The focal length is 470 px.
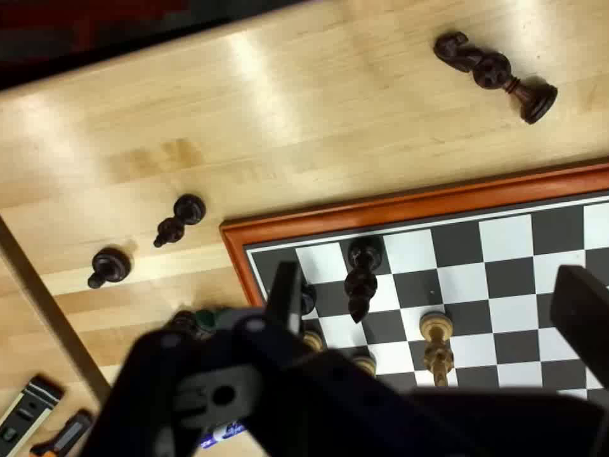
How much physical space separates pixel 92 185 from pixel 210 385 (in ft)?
1.275

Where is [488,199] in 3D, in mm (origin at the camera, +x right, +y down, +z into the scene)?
(148, -23, 363)

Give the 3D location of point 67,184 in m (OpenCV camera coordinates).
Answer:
(-0.220, -0.041, 0.455)

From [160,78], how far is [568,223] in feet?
1.139

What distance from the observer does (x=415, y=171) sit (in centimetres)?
37.8

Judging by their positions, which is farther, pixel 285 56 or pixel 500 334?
pixel 500 334

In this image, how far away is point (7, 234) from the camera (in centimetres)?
51.2

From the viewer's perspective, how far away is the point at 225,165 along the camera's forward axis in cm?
41.2

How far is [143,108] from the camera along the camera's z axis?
0.402 m

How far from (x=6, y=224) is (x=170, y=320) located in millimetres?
193

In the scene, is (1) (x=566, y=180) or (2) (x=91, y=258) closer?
(1) (x=566, y=180)

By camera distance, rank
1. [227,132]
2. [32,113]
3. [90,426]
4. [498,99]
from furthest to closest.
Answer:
[90,426] > [32,113] > [227,132] > [498,99]

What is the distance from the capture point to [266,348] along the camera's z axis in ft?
0.347

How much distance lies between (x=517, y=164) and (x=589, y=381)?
23.1 centimetres

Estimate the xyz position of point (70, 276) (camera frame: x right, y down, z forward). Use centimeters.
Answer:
(-24.4, 5.0, 51.0)

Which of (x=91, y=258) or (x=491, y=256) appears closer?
(x=491, y=256)

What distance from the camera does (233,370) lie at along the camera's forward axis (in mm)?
111

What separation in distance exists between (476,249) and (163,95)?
0.289 meters

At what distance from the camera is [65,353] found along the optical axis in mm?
572

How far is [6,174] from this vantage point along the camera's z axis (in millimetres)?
463

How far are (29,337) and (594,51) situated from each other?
0.633m

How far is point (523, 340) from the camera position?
1.362ft

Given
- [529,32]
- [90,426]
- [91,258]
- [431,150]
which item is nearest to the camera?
[529,32]
